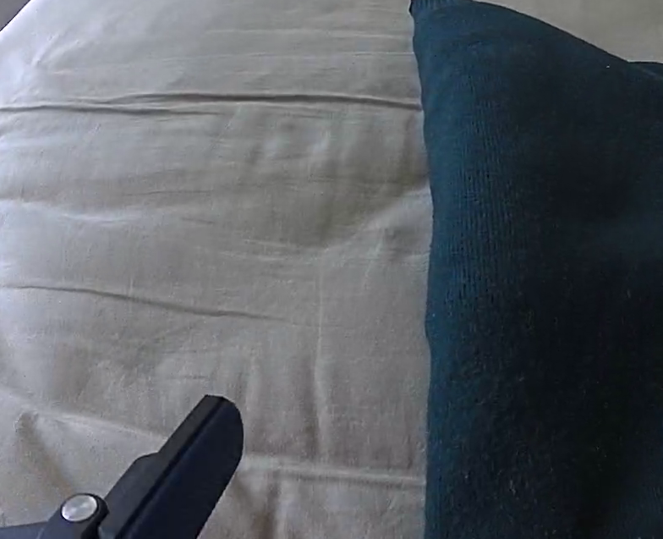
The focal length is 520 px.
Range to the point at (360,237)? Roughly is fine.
It's roughly 9 in from the lens.
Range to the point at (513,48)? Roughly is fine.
It's roughly 9 in from the lens.
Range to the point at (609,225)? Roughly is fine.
It's roughly 7 in from the lens.
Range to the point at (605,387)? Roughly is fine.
It's roughly 5 in from the lens.
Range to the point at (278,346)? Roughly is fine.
It's roughly 8 in from the lens.
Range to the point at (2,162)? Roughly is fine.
It's roughly 12 in from the lens.
